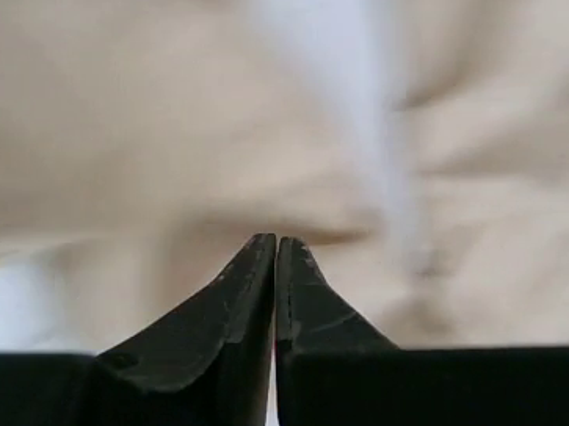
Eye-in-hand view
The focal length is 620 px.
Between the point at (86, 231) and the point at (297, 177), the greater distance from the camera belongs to the point at (297, 177).
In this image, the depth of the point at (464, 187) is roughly 42.2 cm.
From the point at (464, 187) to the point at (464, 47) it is 10.0 cm.
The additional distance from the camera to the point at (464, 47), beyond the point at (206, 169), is 6.2 cm.
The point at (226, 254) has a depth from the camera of 33.8 cm.
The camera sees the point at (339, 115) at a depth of 33.6 cm.
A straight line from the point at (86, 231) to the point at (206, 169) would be 6.3 cm long.
